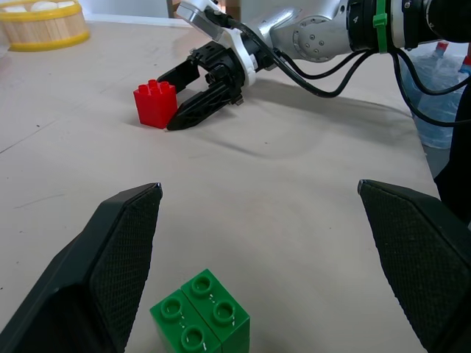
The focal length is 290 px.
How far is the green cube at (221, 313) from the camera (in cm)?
11.4
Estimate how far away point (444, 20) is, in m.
0.245
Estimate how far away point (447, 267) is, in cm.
6.1
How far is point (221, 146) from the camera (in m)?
0.286
